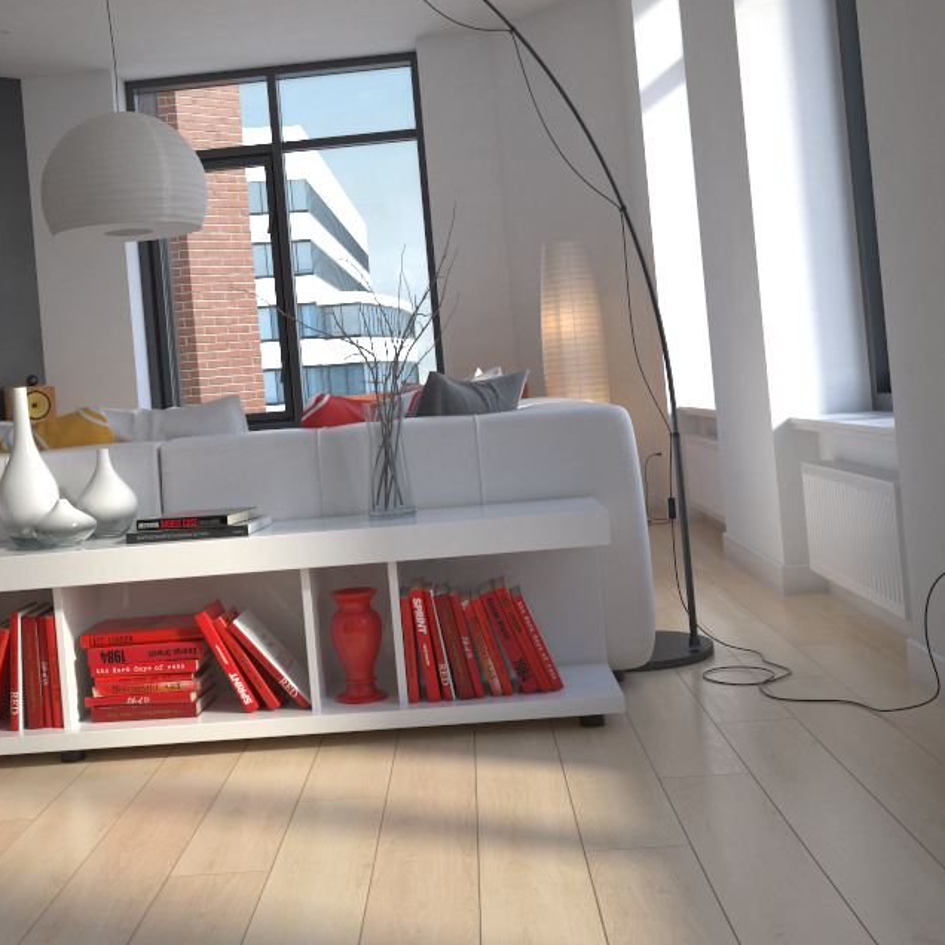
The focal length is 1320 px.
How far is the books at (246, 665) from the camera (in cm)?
319.7
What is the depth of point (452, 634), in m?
3.12
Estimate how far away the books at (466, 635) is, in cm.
314.4
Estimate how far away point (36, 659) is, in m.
3.22
